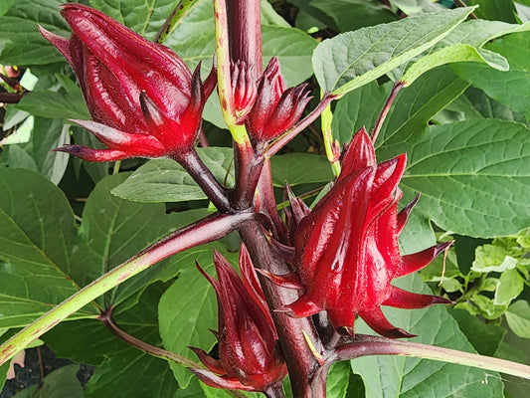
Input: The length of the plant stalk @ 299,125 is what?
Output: approx. 21 mm
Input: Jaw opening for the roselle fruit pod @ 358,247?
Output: approx. 34 mm
